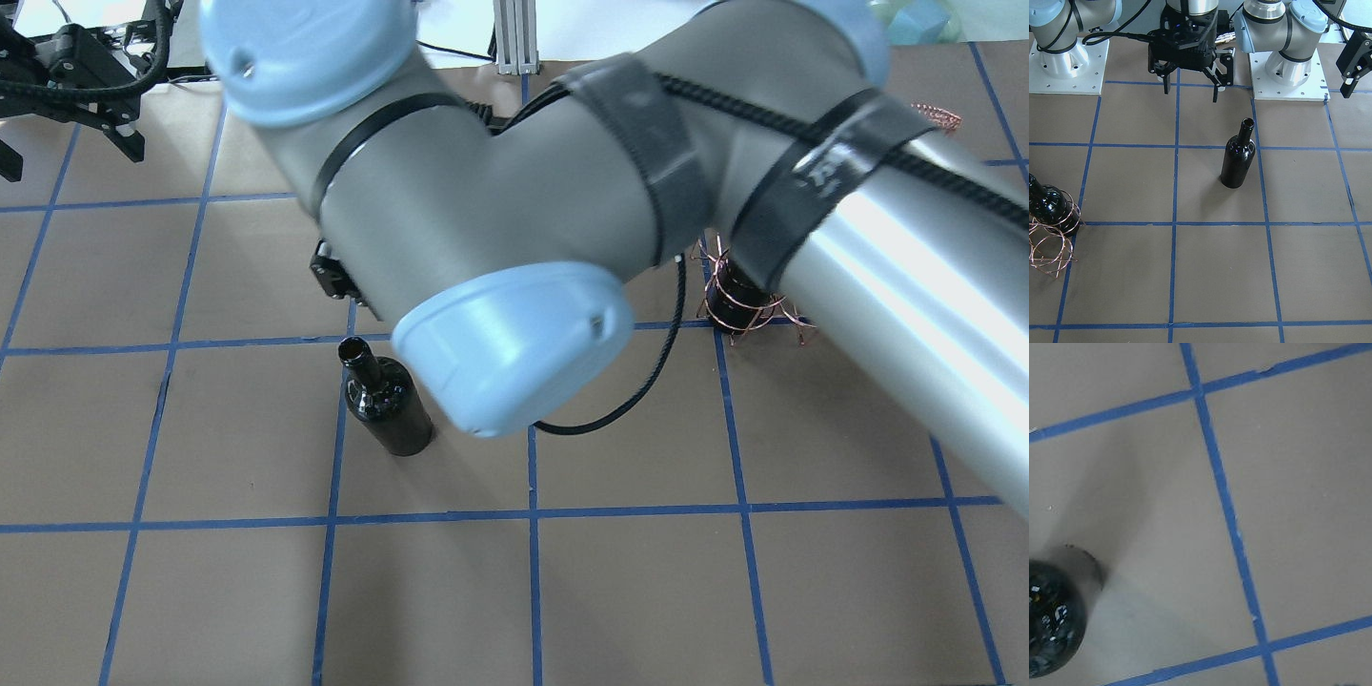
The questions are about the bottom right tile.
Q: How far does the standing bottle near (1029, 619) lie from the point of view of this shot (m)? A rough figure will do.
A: approx. 0.26 m
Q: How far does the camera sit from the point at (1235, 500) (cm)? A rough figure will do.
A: approx. 45 cm
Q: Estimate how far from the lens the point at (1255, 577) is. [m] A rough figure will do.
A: approx. 0.46 m
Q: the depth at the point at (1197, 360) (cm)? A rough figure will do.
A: approx. 45 cm
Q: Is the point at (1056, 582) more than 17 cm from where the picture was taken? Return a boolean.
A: true
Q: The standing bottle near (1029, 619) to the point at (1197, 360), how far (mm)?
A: approx. 279 mm
